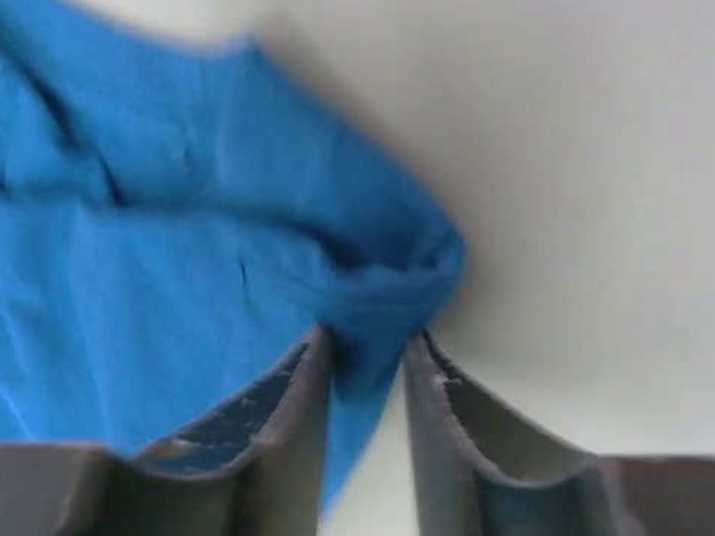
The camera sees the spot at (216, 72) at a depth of 0.14 m.
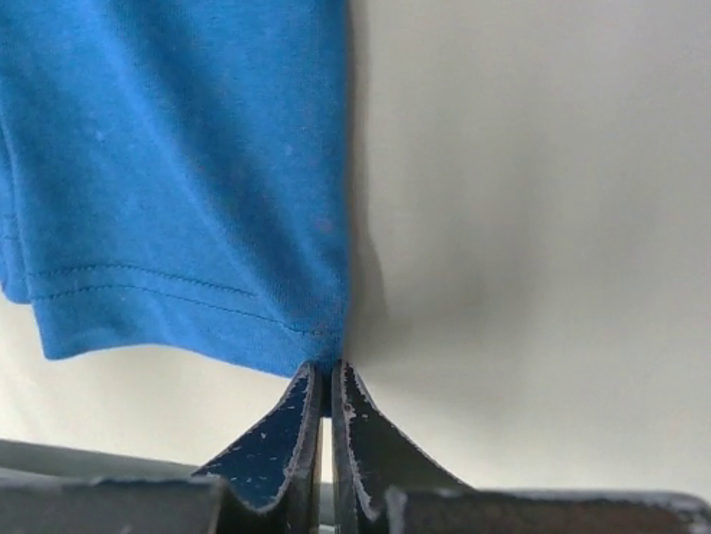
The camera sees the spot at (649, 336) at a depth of 0.12 m.
